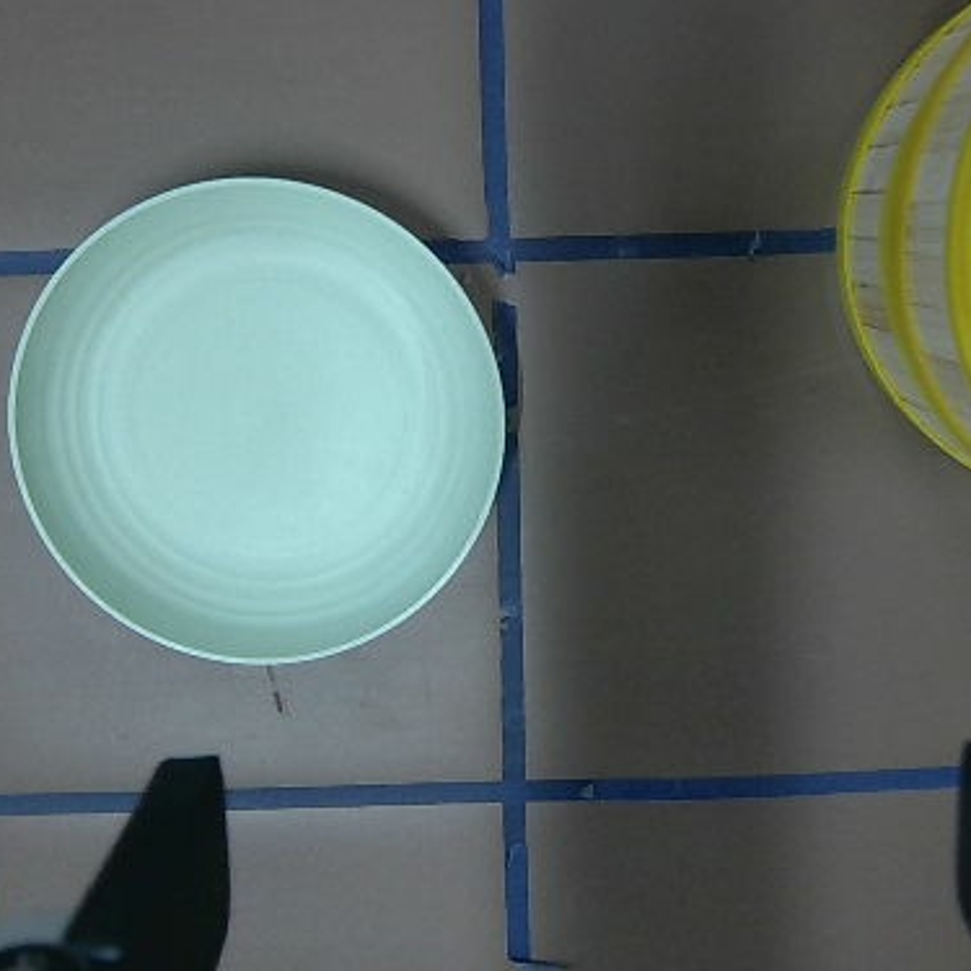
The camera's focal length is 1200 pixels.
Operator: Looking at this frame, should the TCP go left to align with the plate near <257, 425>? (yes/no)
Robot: yes
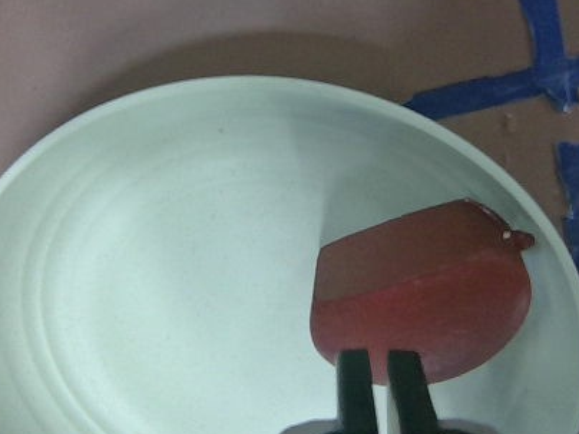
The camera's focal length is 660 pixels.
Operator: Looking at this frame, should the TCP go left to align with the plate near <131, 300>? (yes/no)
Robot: yes
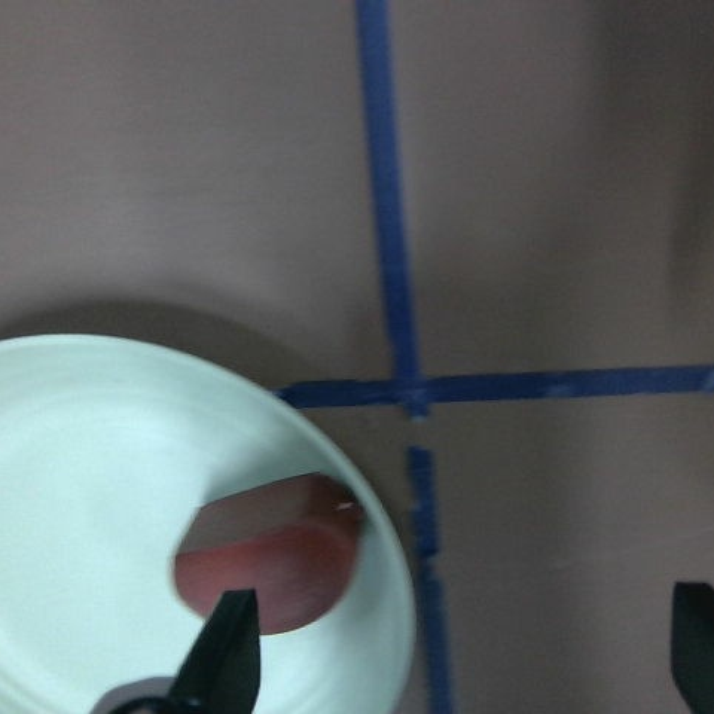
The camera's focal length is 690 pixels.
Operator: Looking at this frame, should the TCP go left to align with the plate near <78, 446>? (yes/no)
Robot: yes
